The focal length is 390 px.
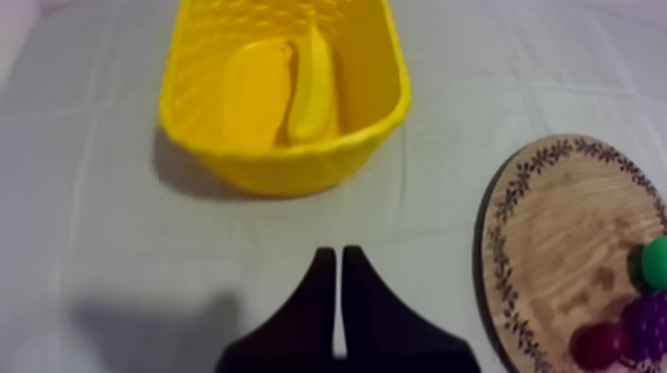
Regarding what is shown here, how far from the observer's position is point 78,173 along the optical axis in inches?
14.07

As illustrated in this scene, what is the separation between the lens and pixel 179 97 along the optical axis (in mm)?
291

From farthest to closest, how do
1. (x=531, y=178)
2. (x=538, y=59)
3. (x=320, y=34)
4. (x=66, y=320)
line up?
(x=538, y=59) > (x=320, y=34) > (x=531, y=178) > (x=66, y=320)

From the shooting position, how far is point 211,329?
1.002 feet

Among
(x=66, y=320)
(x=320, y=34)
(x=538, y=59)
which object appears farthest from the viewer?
(x=538, y=59)

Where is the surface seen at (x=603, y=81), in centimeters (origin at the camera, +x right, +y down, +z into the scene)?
(42.1, -16.8, 46.9)

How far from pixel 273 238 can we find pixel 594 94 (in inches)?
19.14

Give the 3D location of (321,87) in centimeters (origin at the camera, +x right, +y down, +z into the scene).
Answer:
(-1.3, -11.0, 40.5)

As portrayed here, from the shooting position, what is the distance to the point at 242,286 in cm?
32.4

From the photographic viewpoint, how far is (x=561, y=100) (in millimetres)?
440

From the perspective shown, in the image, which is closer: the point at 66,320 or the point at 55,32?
the point at 66,320

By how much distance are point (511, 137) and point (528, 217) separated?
0.10 metres

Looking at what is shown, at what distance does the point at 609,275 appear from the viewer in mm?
344

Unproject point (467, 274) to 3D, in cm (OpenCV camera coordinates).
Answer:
(12.7, 8.0, 34.1)

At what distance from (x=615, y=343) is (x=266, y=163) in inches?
14.11

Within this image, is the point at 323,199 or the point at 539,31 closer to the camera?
the point at 323,199

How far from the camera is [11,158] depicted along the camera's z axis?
1.174 ft

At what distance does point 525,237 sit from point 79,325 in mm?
450

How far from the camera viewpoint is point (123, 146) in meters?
0.37

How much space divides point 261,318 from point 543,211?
306 mm

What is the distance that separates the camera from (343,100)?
0.40m

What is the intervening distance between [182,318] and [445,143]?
0.32m

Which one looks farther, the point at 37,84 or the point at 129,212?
the point at 37,84
